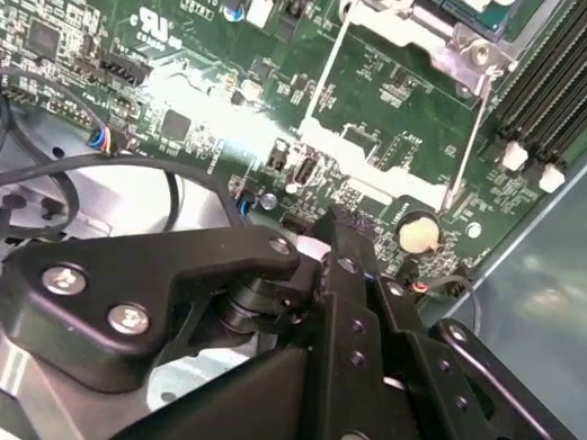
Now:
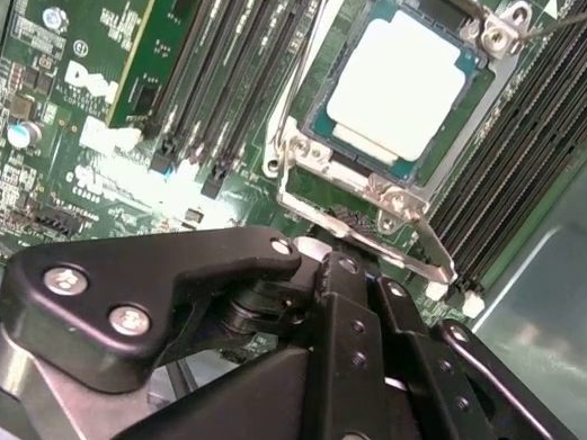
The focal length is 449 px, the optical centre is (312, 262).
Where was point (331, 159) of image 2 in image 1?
[414, 3]
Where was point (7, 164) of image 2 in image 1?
[70, 4]
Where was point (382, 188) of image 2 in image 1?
[466, 41]
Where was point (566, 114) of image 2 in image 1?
out of view
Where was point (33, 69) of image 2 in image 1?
out of view
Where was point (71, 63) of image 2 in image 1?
out of view
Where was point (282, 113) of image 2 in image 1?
out of view
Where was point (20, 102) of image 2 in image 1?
out of view
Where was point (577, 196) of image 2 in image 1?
out of view
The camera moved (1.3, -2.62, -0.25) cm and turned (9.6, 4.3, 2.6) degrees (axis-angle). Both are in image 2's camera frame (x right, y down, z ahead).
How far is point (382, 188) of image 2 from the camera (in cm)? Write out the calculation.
Same point in image 1: (466, 41)
Lens distortion: small
With the camera's turn undone = (466, 41) rotated by (-9.6, -4.3, -2.6) degrees = (413, 126)
Parallax in y = 126 - 188 = -62 px
Pixels from centre = 126 - 262 = -136 px
Depth = (focal length * move down - pixels from centre * move ahead) / parallax = (449 * (-2.62) - (-136) * (-0.25)) / (-62) = (-1176.38 - 34) / (-62) = -1210.38 / (-62) = 19.5 cm
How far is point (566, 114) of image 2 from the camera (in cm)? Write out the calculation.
Same point in image 1: out of view, so can't triangulate
Depth by eye ~ 18.2 cm
